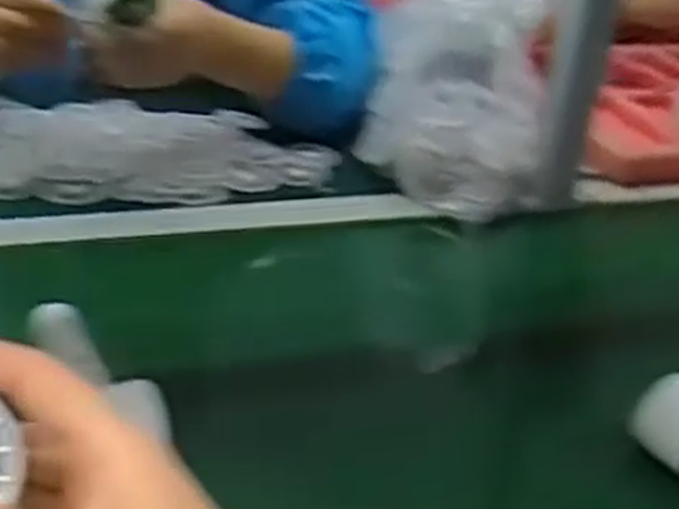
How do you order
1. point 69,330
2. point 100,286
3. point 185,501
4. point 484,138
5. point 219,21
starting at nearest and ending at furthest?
point 185,501, point 69,330, point 219,21, point 484,138, point 100,286

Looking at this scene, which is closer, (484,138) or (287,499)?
(484,138)

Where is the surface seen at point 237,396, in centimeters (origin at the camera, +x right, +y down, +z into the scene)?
(-11.6, 16.2, 107.8)

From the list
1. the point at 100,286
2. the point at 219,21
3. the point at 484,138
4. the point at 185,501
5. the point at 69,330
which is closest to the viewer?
the point at 185,501

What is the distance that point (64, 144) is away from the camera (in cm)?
89.2

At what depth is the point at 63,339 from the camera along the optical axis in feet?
1.98

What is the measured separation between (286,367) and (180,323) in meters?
0.13

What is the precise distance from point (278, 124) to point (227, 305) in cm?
21.2

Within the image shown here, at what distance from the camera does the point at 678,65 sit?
1185 mm

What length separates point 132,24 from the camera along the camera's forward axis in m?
0.72

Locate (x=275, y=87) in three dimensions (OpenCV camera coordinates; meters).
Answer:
(-0.058, -0.153, 0.886)

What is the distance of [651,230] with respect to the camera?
1256 mm

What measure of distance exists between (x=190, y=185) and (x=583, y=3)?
37.4cm

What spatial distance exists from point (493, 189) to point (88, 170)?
364 millimetres

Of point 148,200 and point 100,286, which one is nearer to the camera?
point 148,200

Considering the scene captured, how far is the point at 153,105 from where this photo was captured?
1.00 m

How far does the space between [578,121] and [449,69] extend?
133 millimetres

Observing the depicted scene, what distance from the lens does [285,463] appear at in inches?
42.89

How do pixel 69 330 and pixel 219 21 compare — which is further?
pixel 219 21

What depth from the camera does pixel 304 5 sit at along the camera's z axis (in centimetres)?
92.5

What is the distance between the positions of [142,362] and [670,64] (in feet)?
2.44

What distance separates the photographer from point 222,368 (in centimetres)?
106.8

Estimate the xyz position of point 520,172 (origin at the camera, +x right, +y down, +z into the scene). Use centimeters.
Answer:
(16.4, -7.5, 86.2)
